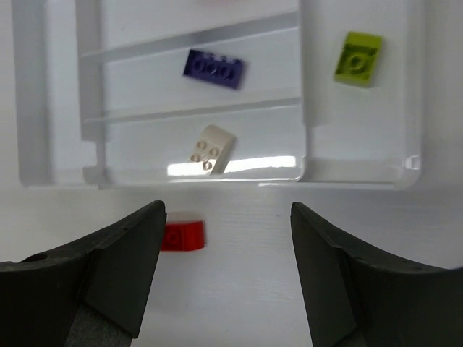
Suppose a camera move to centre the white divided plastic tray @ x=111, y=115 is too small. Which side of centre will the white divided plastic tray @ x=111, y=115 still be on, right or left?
Left.
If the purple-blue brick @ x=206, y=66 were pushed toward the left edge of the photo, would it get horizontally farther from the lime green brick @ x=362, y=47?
Yes.
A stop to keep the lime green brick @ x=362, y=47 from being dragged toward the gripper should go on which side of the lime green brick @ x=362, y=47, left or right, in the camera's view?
Left.
